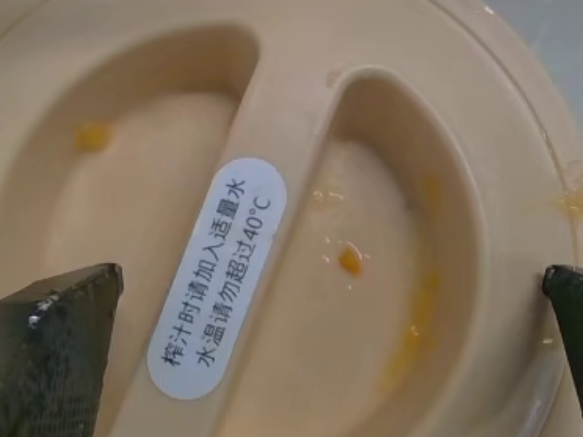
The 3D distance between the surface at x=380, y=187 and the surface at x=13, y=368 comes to 0.070 m.
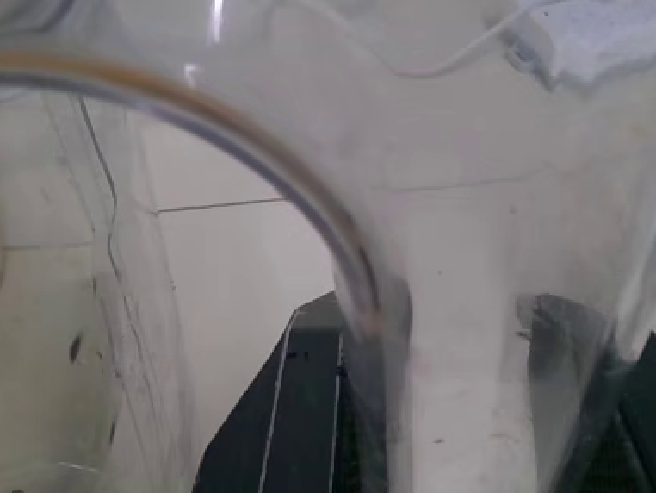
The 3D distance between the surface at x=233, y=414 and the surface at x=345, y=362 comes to 0.013 m.
